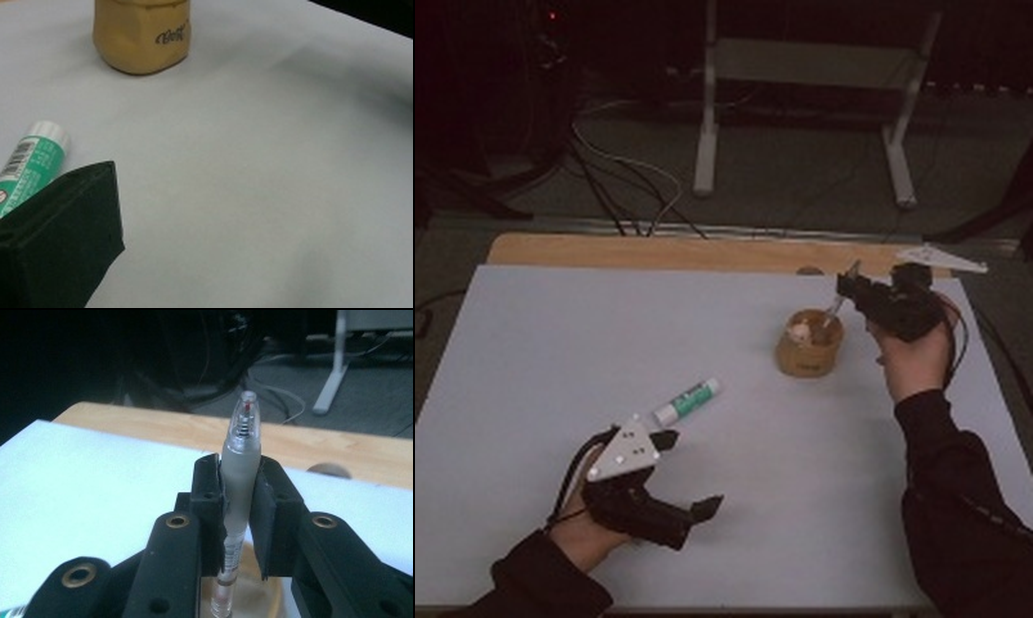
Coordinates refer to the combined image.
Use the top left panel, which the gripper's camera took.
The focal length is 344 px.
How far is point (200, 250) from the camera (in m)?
0.184
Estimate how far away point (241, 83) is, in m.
0.310
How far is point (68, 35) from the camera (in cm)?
32.4
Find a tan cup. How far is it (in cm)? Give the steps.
Position in the image: (141, 19)
Edges: (94, 24), (189, 24)
Span in pixels = 189 - 94 = 95 px
Real span ≈ 7.6 cm
Depth = focal length × real span / span in pixels = 344 × 7.6 / 95 = 27.5 cm
